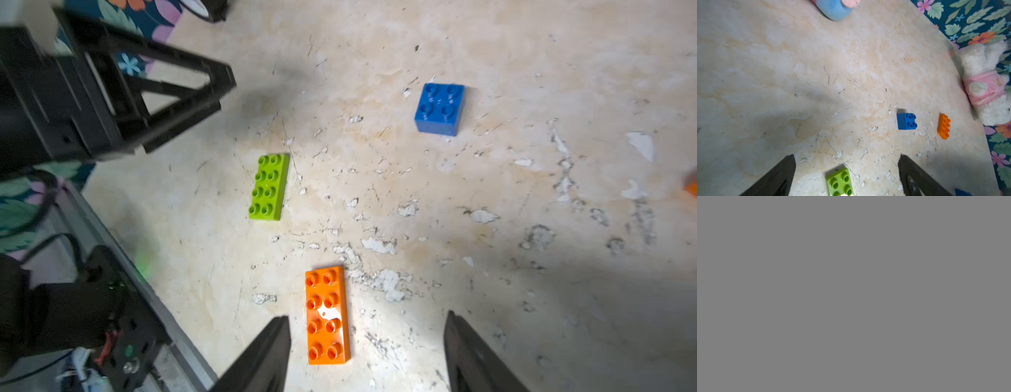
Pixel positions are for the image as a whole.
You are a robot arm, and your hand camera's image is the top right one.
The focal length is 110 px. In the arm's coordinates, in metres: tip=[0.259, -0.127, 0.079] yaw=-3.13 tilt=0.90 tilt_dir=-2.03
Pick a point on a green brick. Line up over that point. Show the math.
Green brick: at (839, 181)
Going straight down, the gripper lands at: (824, 151)
Offset right in the image ≈ 0.021 m
Offset up in the image ≈ -0.034 m
Image right, in the arm's axes = (cos(yaw), sin(yaw)) = (cos(-3.13), sin(-3.13)) = (-1.000, -0.012)
Image up, in the arm's axes = (-sin(yaw), cos(yaw)) = (0.012, -1.000)
Move = offset right × image right + offset up × image up = 0.021 × (-1.000, -0.012) + (-0.034) × (0.012, -1.000) = (-0.021, 0.034) m
New position = tip + move = (0.259, -0.127) + (-0.021, 0.034) = (0.238, -0.093) m
Length of the move = √((-0.021)² + 0.034²) = 0.040 m
Lined up to begin with (within 0.02 m)? 0.040 ≥ 0.02, so no
